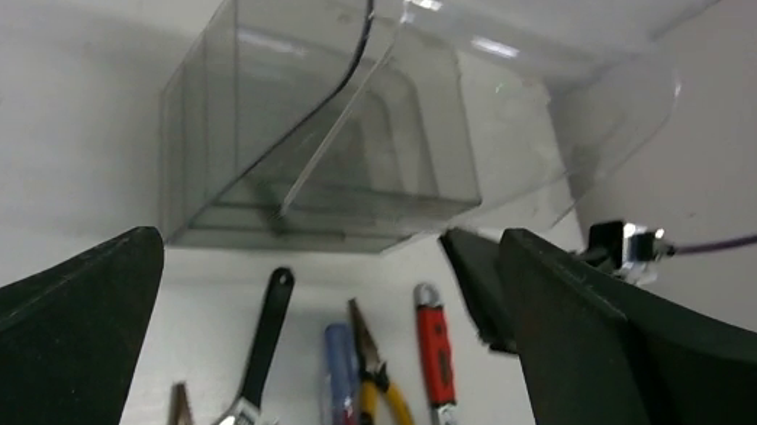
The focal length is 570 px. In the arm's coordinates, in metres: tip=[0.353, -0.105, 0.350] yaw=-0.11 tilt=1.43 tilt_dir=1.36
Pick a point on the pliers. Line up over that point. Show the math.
Pliers: at (374, 379)
Spot straight below the gripper: (67, 400)
Offset right in the image ≈ 0.269 m
Offset up in the image ≈ 0.039 m
Image right, in the arm's axes = (cos(yaw), sin(yaw)) = (cos(-0.11), sin(-0.11)) = (0.994, -0.110)
Image up, in the arm's axes = (-sin(yaw), cos(yaw)) = (0.110, 0.994)
Move = offset right × image right + offset up × image up = 0.269 × (0.994, -0.110) + 0.039 × (0.110, 0.994) = (0.272, 0.009) m
New position = tip + move = (0.353, -0.105) + (0.272, 0.009) = (0.625, -0.096) m
Length of the move = √(0.272² + 0.009²) = 0.272 m
Lined up before the move (within 0.02 m)? 0.272 ≥ 0.02, so no
